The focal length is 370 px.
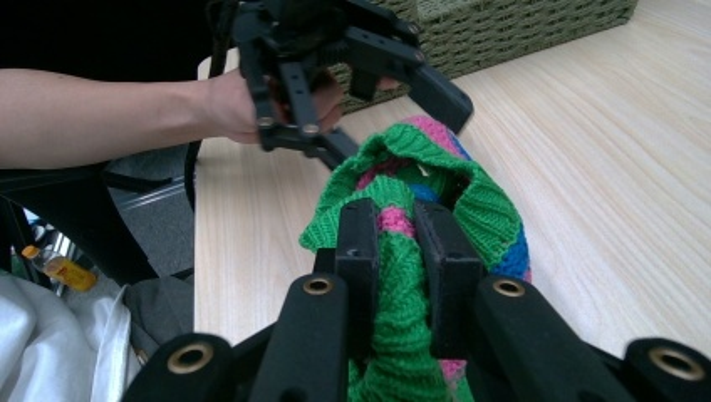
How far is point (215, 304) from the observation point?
0.274 m

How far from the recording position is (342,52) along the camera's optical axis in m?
0.213

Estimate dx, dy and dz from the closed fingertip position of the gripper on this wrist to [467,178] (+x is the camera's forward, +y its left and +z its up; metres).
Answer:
(0.003, -0.027, 0.014)

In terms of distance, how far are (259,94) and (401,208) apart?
0.122 meters

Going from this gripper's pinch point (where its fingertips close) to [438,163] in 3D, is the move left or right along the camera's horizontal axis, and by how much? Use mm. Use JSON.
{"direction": "right", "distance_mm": 18}

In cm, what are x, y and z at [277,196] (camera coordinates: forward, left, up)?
(33.0, 7.0, 0.4)

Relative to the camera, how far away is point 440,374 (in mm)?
79

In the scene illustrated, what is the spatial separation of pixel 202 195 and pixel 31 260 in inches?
51.14

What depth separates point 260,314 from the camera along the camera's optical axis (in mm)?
261

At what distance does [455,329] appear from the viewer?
0.242 feet

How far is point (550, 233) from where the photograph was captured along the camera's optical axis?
0.253 metres

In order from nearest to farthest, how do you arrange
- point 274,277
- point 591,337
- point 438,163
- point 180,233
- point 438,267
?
1. point 438,267
2. point 438,163
3. point 591,337
4. point 274,277
5. point 180,233

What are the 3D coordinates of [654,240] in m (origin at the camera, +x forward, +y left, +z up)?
(0.234, -0.194, -0.026)

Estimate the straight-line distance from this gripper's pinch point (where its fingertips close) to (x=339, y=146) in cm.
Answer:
7.7

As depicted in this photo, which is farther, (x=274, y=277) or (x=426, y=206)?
(x=274, y=277)

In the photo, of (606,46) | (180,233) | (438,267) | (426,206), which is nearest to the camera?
(438,267)

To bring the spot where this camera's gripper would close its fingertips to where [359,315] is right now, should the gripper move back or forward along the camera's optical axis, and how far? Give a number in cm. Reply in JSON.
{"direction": "back", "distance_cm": 3.8}

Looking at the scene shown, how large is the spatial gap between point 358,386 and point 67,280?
156.3 centimetres

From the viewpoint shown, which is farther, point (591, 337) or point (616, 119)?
point (616, 119)

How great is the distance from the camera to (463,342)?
0.074 m

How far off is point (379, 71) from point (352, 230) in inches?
6.29

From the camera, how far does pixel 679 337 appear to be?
199 mm

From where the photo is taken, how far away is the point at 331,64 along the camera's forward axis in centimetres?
21.9

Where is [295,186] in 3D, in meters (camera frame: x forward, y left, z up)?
(0.333, 0.054, 0.013)

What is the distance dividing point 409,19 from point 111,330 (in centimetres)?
41.6

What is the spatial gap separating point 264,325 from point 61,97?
0.812ft

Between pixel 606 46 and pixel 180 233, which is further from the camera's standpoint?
pixel 180 233
